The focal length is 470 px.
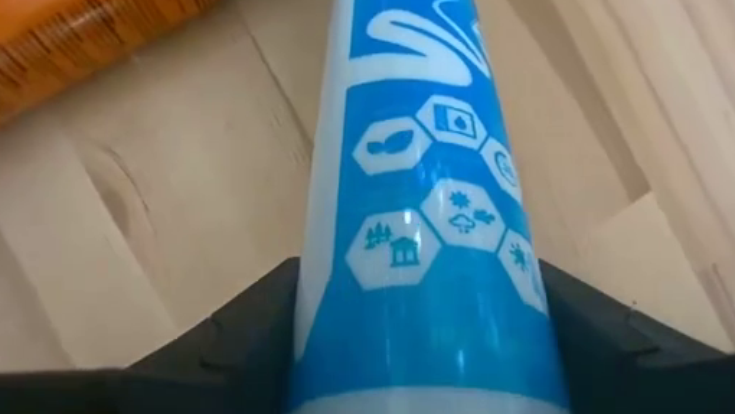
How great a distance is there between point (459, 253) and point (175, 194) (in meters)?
0.16

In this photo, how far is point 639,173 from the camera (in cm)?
23.9

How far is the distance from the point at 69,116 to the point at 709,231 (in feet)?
1.03

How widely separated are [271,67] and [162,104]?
0.169 ft

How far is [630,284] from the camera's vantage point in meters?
0.24

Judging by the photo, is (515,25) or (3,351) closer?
(3,351)

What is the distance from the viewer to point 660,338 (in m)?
0.07

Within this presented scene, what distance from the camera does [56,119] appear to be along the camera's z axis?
0.649 feet

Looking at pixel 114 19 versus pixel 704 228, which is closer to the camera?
pixel 114 19

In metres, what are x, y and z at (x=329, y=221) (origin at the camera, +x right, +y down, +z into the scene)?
(-0.007, 0.003, 0.087)

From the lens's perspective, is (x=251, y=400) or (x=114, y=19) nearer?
(x=251, y=400)

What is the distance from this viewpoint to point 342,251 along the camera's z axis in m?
0.08

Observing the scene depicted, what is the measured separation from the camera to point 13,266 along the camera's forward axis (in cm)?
19.6

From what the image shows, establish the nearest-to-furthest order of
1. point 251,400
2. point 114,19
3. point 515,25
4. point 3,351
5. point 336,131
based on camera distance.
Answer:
point 251,400, point 336,131, point 114,19, point 3,351, point 515,25

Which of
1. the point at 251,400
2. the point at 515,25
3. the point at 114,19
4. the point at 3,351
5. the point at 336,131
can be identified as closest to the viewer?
the point at 251,400

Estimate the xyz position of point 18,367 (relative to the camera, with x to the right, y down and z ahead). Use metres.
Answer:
(-0.149, 0.068, 0.196)

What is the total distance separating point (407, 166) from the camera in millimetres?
86

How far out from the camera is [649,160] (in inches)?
9.44

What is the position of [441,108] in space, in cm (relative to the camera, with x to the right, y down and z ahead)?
(1.5, -2.0, 9.5)

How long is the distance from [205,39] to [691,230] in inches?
10.17

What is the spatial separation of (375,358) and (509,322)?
21 mm

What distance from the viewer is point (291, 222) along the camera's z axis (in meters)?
0.21

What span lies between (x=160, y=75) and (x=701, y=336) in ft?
0.97
